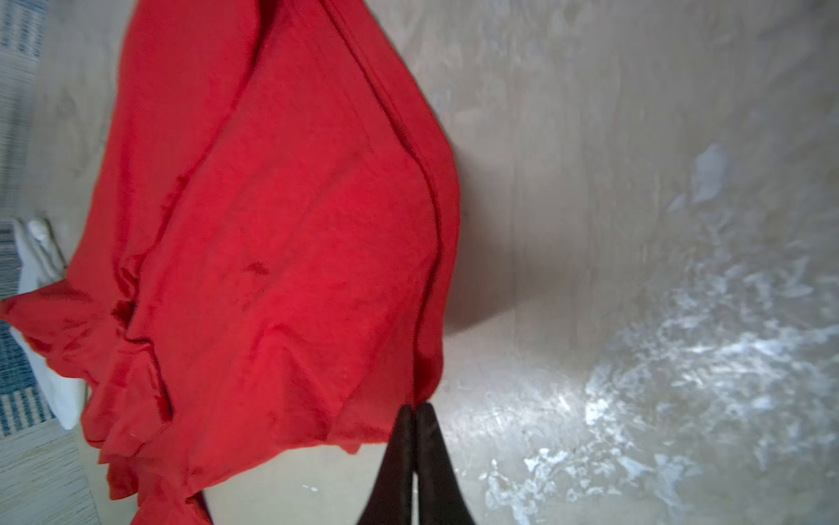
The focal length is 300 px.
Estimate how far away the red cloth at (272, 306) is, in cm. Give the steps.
Physical size ≈ 30.7 cm
Edge pixels: (121, 61), (358, 444)
Size in pixels = √((358 - 121)² + (444 - 61)²) = 450 px
Distance = focal length · physical size / size in pixels = 300 · 30.7 / 450 = 20.5 cm
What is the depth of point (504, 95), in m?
0.12
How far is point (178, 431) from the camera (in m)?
0.29
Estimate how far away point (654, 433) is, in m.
0.11
